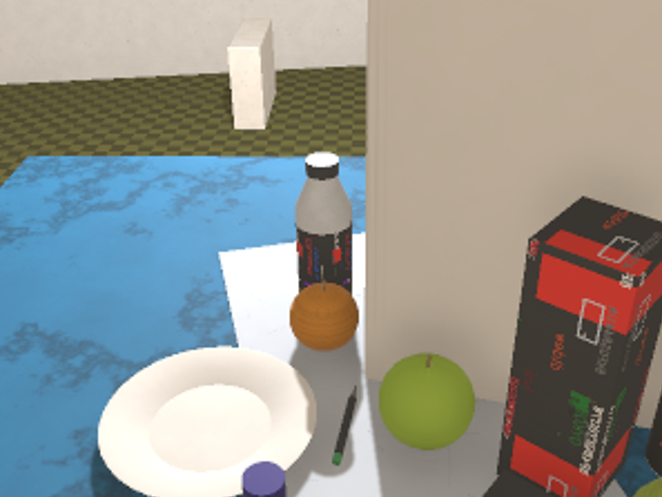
### which is nearer, the box at pixel (585, 346) or pixel (426, 384)
The box at pixel (585, 346).

### Less than 90 centimetres from the camera: is that where pixel (533, 119) is? Yes or no?
Yes.

### Compute the depth of pixel (134, 326) in camera coordinates. (in centimeters) No need to be exact. Say it as you would aloud.
Seventy-four centimetres.

### I need the depth offset of pixel (166, 431) relative to pixel (536, 435), please. (in centimeters) No need to be exact. Say it as you would aloud.
Eight centimetres.

### In this picture, how far from the camera is pixel (544, 99) (centimeters)? No need to be exact. Say it as you would aloud.
Fifty centimetres.

### Checking: how far is pixel (591, 128) from my camera right now (centimeters)? No need to be exact. Say it as you would aloud.
Fifty-one centimetres.

### distance from the box at pixel (585, 346) to pixel (544, 99) (centimeters)? No need to be exact. Say it as you would aloud.
Sixteen centimetres.

